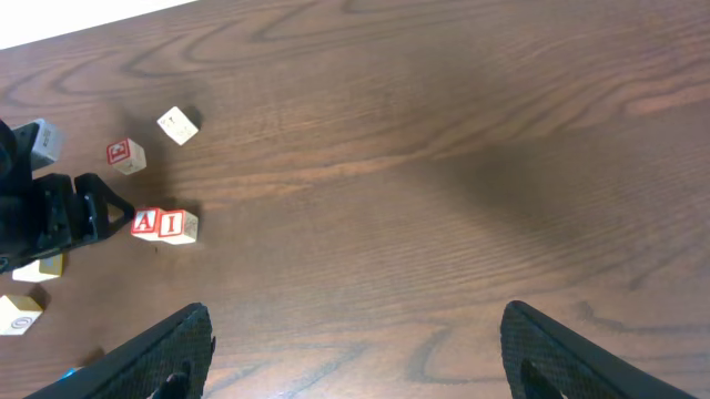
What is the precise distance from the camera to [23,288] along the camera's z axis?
423mm

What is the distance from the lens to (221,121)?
1.539 feet

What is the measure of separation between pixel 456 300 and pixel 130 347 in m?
0.334

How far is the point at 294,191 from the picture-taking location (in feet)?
1.388

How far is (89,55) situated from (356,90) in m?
0.419

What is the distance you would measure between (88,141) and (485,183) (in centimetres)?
51.7

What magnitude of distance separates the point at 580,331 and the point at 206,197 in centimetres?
42.3

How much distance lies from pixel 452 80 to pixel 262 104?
244 millimetres

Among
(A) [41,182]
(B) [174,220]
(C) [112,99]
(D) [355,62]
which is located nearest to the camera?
(A) [41,182]

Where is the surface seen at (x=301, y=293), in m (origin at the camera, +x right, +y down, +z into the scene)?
(-0.053, 0.101, 0.382)

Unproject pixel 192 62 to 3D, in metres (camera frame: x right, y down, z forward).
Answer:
(-0.226, -0.193, 0.510)

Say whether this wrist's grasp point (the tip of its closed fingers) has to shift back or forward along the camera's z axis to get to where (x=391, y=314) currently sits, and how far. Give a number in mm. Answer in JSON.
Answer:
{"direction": "forward", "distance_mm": 269}

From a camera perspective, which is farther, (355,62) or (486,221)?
(355,62)

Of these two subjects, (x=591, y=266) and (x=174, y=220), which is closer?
(x=591, y=266)

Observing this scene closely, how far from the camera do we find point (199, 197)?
17.14 inches

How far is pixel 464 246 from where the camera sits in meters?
0.378

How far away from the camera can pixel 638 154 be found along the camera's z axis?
0.387 meters

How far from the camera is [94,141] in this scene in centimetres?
48.4

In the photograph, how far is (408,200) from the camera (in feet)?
1.319

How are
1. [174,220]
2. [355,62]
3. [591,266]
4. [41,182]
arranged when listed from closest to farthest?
[41,182] < [591,266] < [174,220] < [355,62]

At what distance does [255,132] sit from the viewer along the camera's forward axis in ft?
1.498

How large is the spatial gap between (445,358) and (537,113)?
29.2cm

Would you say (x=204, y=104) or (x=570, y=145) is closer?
(x=570, y=145)

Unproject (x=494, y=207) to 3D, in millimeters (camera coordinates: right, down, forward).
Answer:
(154, 11, 387)

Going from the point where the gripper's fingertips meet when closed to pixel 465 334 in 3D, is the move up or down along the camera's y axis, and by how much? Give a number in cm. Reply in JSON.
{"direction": "down", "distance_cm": 9.8}

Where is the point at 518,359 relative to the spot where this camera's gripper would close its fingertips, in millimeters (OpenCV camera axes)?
(38, 2, -13)

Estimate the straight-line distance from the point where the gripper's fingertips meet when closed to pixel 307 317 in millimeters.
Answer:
296
